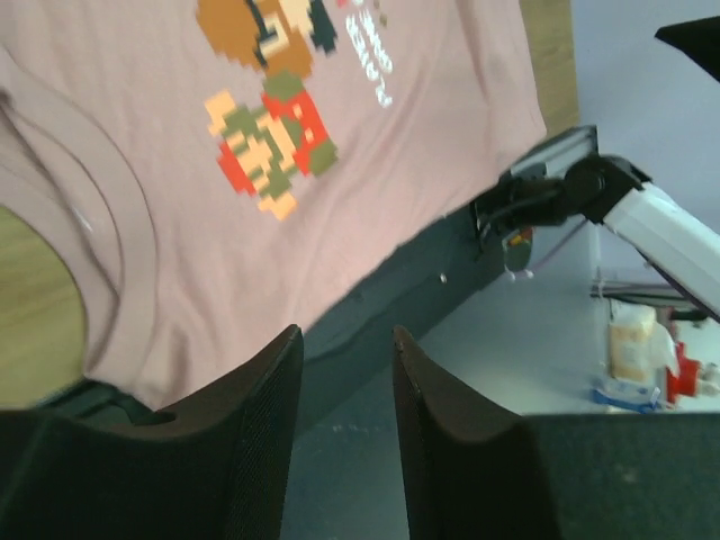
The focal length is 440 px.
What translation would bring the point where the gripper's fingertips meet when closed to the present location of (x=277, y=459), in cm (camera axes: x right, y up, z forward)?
(-1.4, -2.4, -4.7)

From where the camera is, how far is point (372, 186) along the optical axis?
39.9cm

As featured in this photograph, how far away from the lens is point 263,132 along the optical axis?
1.047 feet

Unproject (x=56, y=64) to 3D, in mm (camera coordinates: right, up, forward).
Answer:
(-160, 110, 228)

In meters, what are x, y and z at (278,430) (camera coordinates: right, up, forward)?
(-0.020, -0.036, 0.103)

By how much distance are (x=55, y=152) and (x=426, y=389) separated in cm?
24.2

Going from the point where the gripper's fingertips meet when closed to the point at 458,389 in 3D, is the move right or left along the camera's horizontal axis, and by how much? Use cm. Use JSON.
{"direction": "right", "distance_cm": 2.5}

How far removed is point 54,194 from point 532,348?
631 mm

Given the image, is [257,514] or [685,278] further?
[685,278]

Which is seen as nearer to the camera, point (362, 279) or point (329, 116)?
point (329, 116)

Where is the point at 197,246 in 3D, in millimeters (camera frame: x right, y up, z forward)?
(-109, 19, 291)

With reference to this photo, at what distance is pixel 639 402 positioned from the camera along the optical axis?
79.8 centimetres

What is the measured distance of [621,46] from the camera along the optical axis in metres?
0.680

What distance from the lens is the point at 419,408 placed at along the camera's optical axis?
0.078 metres

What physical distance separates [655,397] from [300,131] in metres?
0.805

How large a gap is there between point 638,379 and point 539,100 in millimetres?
672

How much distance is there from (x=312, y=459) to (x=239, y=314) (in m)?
0.155

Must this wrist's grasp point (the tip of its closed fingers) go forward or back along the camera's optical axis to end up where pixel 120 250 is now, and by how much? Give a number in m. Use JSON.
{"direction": "forward", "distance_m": 0.109}

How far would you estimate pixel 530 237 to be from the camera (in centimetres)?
63.8

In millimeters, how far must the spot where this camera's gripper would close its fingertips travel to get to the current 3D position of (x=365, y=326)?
265

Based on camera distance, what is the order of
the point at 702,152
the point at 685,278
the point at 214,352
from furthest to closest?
the point at 702,152, the point at 685,278, the point at 214,352

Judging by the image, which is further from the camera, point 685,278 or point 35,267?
point 685,278

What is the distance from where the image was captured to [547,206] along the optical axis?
0.528 m

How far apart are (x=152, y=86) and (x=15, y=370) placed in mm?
177

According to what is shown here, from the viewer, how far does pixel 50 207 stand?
232 mm

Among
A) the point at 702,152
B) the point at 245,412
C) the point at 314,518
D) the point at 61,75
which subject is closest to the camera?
the point at 245,412

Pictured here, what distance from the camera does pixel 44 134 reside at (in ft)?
0.741
